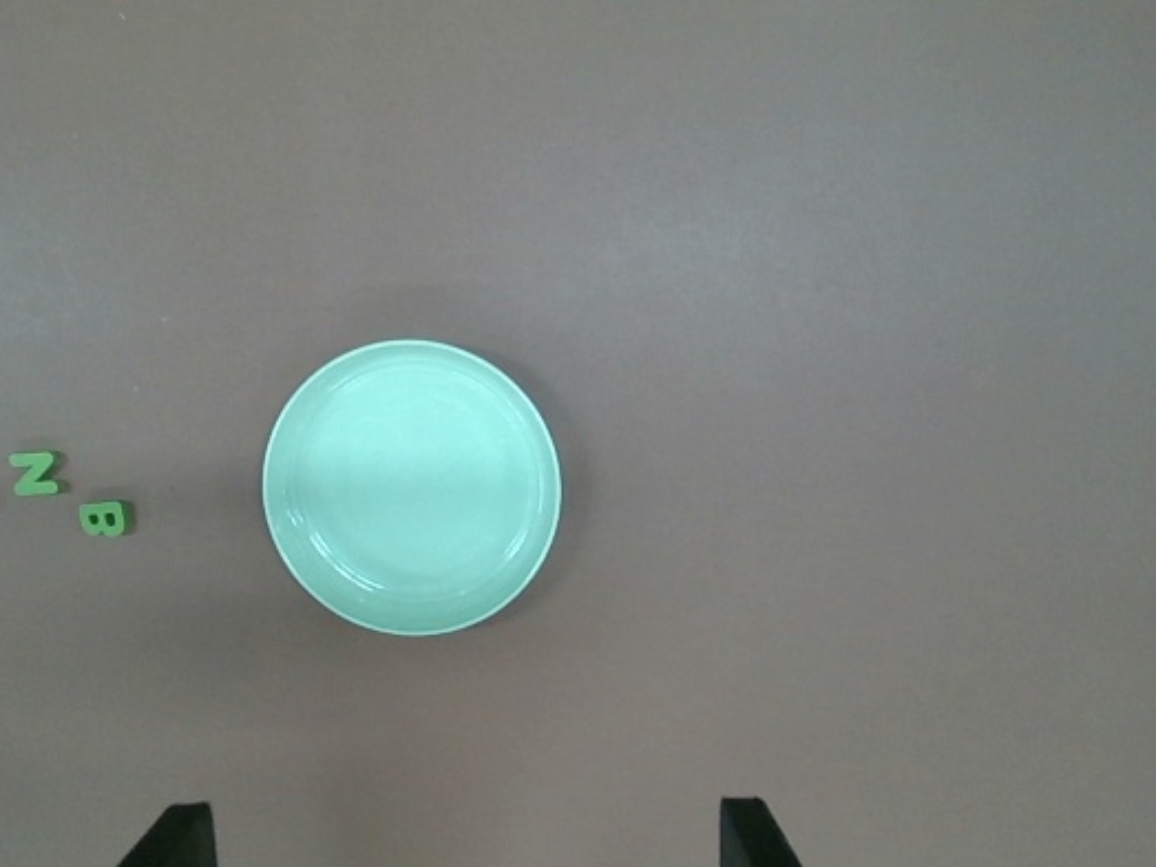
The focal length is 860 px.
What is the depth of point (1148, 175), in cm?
54.0
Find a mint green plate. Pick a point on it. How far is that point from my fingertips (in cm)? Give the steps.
Where the fingertips would meet: pixel (468, 815), depth: about 16.4 cm
Mint green plate: pixel (410, 456), depth: about 58.4 cm
Ahead = object depth - fingertip depth = 58.4 - 16.4 = 42.0 cm
Right of the fingertips: about -6.7 cm
Down from the fingertips: about -9.2 cm
Straight-line distance = sqrt(ahead^2 + right^2 + down^2) = sqrt(42.0^2 + (-6.7)^2 + (-9.2)^2) = 43.5 cm
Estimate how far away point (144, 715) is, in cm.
62.7
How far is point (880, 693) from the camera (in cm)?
60.5
